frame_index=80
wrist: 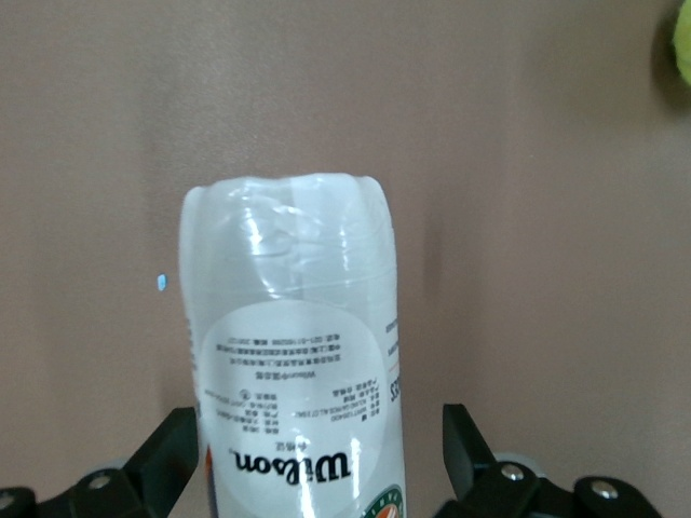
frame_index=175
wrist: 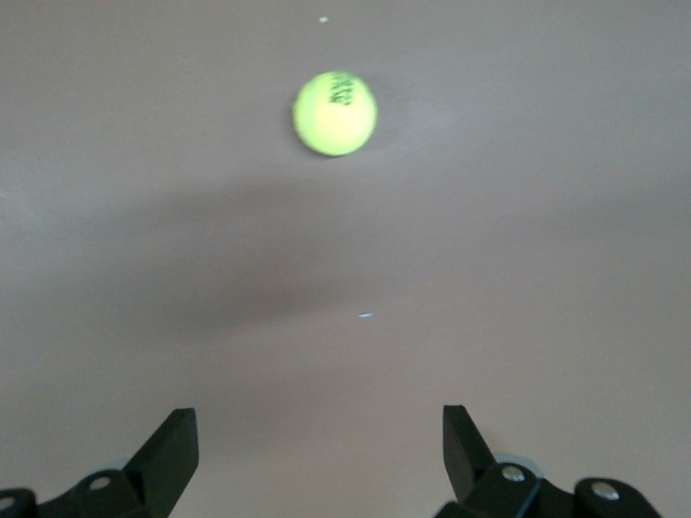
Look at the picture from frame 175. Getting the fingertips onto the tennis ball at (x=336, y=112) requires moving 0.1 in to the right, 6.2 in up and 7.4 in forward.
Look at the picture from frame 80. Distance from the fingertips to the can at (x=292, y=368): 2.0 in.
